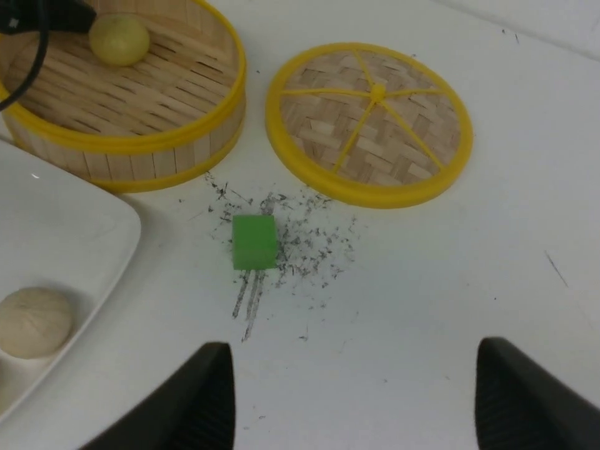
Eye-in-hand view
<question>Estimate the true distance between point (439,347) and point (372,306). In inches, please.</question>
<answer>Straight line: 2.5 in.</answer>
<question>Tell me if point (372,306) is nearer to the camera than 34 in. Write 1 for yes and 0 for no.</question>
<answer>1</answer>
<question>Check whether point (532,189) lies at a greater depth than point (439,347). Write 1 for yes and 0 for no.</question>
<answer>1</answer>
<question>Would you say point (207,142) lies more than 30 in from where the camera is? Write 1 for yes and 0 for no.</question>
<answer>0</answer>
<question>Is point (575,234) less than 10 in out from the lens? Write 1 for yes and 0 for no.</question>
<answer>0</answer>
